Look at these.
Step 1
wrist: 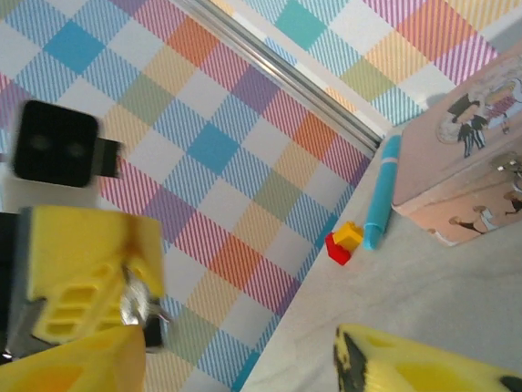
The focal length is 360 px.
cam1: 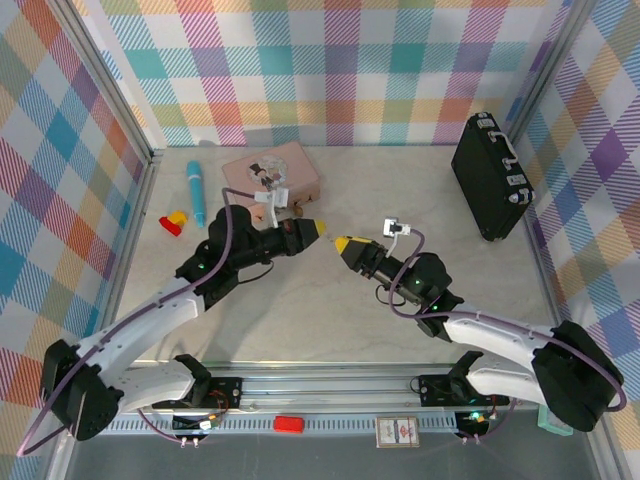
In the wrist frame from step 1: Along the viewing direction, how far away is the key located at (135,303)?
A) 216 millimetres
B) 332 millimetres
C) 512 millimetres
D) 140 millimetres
D) 140 millimetres
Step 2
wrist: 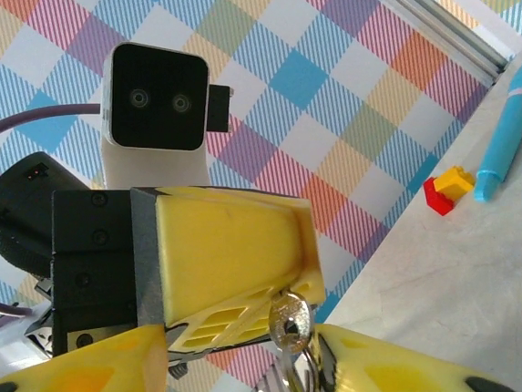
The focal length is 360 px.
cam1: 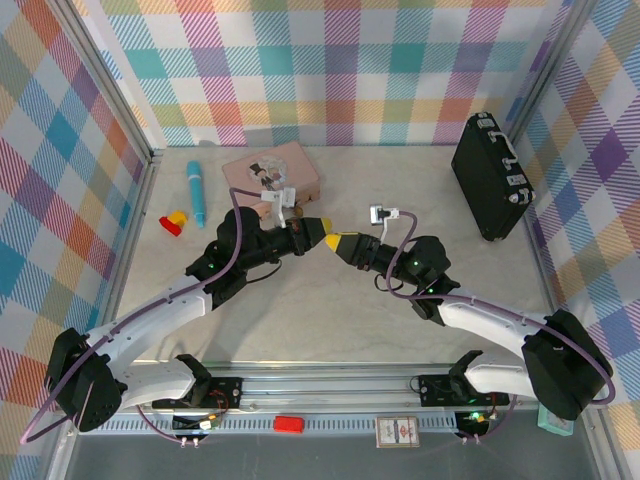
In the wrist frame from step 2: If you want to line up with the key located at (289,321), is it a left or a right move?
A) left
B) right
B) right
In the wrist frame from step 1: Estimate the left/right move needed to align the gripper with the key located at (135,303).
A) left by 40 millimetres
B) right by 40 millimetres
A) left by 40 millimetres
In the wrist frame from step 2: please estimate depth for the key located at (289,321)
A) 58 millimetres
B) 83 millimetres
B) 83 millimetres
